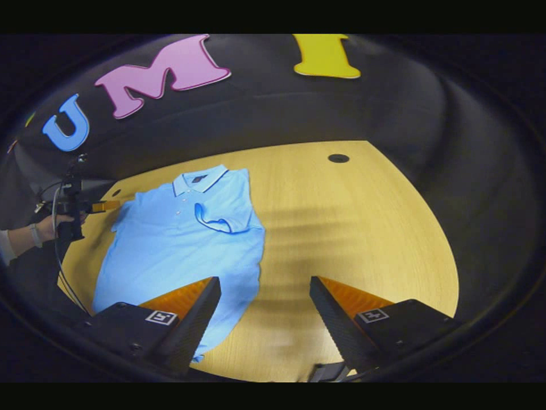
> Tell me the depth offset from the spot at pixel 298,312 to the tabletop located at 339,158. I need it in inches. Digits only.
10.7
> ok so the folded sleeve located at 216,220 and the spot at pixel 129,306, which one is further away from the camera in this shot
folded sleeve located at 216,220
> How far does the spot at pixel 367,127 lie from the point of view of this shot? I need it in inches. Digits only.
19.8
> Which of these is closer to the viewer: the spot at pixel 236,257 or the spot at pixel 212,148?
spot at pixel 236,257
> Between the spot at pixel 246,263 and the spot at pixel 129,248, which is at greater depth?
spot at pixel 129,248
